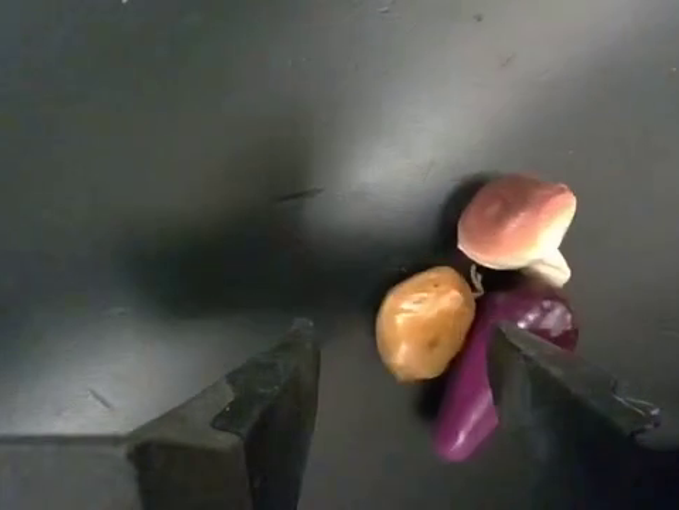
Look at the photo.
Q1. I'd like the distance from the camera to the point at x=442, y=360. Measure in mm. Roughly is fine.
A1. Close to 120 mm.

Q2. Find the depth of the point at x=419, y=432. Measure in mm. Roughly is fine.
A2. Estimated at 141 mm.

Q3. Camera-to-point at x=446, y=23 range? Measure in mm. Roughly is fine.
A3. I'd say 120 mm.

